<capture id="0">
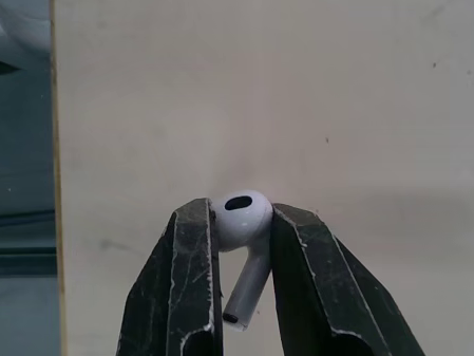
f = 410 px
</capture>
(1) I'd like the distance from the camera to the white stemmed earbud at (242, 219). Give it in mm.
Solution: About 97 millimetres from the camera.
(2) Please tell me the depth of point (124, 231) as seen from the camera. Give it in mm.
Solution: I'd estimate 105 millimetres.
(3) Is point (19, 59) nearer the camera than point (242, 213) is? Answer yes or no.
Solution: no
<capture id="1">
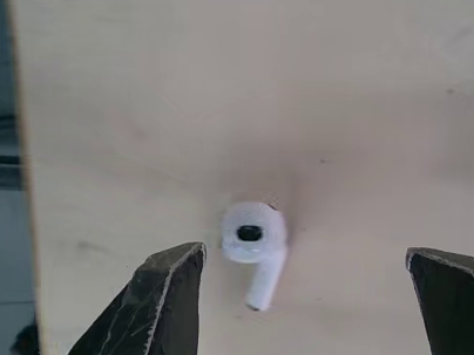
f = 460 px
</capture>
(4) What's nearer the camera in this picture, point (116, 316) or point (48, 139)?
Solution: Point (116, 316) is the nearer one.
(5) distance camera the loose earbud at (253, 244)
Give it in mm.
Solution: I'd say 112 millimetres.
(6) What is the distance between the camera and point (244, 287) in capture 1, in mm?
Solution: 115 millimetres, roughly.
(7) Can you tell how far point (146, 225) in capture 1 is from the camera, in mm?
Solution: Estimated at 113 millimetres.
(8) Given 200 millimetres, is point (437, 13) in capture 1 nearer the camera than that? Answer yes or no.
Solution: yes
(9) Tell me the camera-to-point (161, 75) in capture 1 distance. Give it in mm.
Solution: The camera is 104 millimetres from point (161, 75) in capture 1.
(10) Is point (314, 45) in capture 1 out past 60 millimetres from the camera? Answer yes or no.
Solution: yes
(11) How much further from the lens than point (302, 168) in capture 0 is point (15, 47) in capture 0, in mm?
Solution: Looks like 125 millimetres.
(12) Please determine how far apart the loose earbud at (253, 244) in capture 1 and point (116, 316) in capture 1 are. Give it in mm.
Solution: Around 47 millimetres, point to point.
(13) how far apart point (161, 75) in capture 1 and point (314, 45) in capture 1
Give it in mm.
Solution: Straight line: 34 millimetres.
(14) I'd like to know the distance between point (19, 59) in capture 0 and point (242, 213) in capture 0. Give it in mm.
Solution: About 208 millimetres, straight-line.
